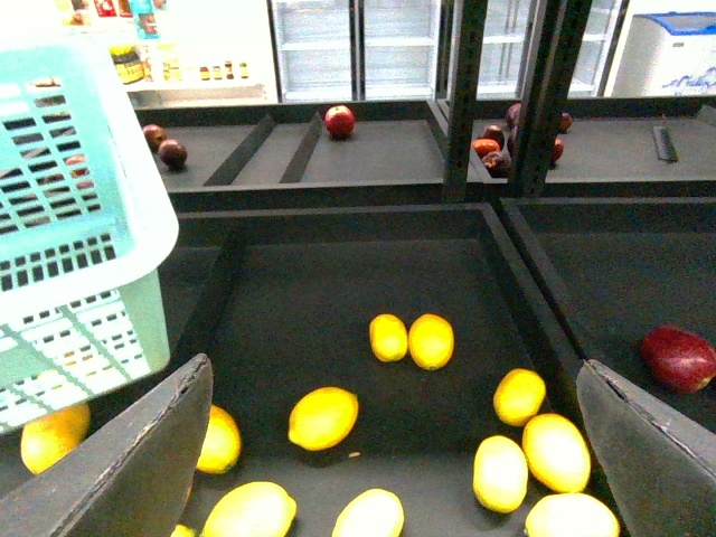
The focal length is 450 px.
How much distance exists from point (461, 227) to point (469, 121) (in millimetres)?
209

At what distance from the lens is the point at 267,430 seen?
0.561 metres

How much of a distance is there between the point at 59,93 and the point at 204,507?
427 mm

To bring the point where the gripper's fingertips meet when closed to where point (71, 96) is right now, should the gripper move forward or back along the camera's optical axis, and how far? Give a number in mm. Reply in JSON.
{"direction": "forward", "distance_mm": 274}

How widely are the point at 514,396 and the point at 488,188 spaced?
54.6 centimetres

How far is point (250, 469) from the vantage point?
1.694ft

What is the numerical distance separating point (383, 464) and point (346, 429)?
0.059 metres

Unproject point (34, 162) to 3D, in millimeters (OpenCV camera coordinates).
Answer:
(-294, -101, 399)

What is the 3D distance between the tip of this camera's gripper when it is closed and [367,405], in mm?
517

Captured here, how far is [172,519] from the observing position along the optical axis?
0.273 feet

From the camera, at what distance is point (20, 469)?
0.504 metres

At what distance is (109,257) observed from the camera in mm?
481

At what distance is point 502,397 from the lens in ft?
1.821

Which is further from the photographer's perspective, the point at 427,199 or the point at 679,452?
the point at 427,199

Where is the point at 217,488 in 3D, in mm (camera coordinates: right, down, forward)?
(-158, 240, 495)

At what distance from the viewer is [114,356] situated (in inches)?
12.94

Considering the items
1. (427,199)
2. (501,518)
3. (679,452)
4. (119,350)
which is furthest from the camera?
(427,199)

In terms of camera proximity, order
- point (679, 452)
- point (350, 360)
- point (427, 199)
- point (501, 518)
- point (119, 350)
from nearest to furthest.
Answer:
point (679, 452) → point (119, 350) → point (501, 518) → point (350, 360) → point (427, 199)

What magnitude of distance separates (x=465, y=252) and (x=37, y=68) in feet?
2.405

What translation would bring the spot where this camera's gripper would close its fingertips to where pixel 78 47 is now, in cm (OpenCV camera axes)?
(-23.5, -20.7, 25.8)

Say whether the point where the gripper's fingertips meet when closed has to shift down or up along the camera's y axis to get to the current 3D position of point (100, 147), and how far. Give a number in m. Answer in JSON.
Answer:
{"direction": "up", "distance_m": 0.140}

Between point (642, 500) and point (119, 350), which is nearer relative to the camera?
point (642, 500)

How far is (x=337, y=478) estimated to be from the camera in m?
0.508

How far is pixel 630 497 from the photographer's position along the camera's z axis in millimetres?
85

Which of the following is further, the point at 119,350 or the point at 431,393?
the point at 431,393

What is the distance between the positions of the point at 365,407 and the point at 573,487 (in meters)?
0.256

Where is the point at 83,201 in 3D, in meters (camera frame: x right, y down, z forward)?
(-0.279, -0.073, 0.448)
